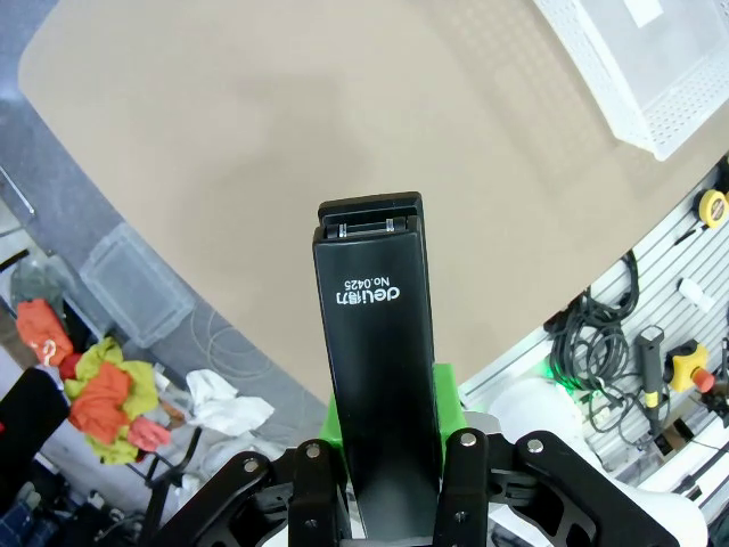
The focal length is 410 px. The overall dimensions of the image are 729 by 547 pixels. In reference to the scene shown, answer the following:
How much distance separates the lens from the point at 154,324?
137.6 cm

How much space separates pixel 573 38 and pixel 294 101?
0.25 m

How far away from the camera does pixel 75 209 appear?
1.21m

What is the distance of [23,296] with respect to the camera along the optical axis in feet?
3.71

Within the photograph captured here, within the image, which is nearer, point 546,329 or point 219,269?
point 219,269

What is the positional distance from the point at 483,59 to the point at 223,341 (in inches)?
52.07

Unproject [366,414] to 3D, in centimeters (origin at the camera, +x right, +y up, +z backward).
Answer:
(0.0, -3.6, -10.6)

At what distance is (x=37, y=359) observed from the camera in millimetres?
1186

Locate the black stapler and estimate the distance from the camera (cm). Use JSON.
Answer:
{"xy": [375, 331], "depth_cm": 10.1}

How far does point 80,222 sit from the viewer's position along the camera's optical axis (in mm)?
1228

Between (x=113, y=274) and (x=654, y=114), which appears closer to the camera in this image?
(x=654, y=114)

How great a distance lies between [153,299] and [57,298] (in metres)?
0.36

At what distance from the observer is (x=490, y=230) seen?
1.254 ft

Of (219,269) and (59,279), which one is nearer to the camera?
(219,269)

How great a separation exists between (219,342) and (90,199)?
27.54 inches

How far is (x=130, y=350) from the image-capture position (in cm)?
140.4

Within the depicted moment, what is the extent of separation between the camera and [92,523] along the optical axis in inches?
58.48

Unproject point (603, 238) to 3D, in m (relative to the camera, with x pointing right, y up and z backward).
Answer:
(0.256, 0.045, -0.396)
